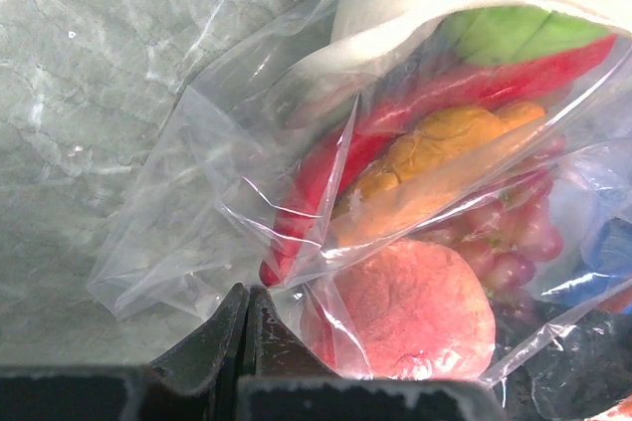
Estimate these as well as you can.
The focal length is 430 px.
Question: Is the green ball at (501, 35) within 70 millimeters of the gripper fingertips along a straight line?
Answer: No

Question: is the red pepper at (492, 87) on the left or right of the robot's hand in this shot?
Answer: Right

